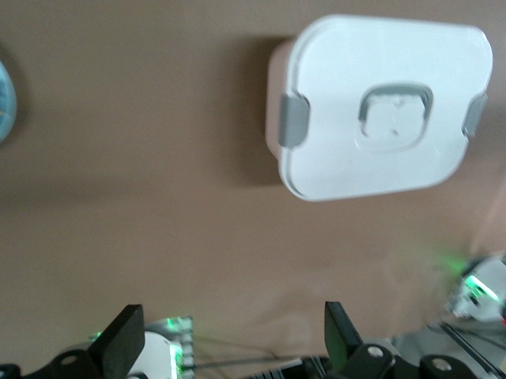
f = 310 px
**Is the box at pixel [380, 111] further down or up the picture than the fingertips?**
up

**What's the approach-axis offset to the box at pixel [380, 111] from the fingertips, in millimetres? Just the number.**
264

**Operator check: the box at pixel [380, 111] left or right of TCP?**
right

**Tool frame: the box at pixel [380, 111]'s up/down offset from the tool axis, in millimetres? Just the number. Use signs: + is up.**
+150

